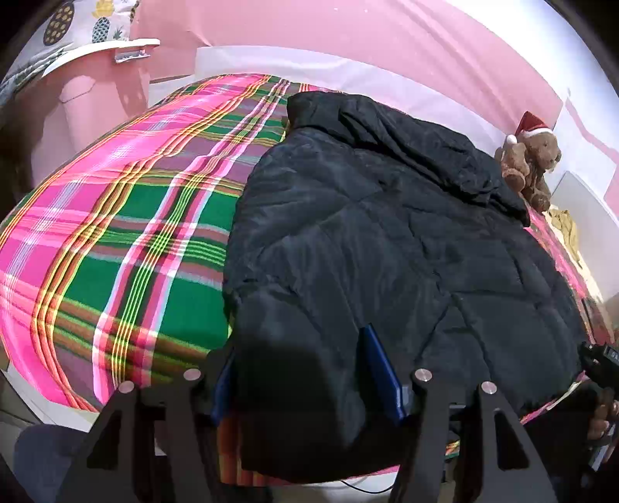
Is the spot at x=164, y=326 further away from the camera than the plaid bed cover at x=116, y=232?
No

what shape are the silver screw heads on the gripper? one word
Round

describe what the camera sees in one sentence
A dark quilted item is spread over a bed with a bright checked cover, with stuffed toys at the far right and black gripper parts at the bottom edge.

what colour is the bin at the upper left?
The bin is pink.

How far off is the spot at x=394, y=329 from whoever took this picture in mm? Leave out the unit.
120

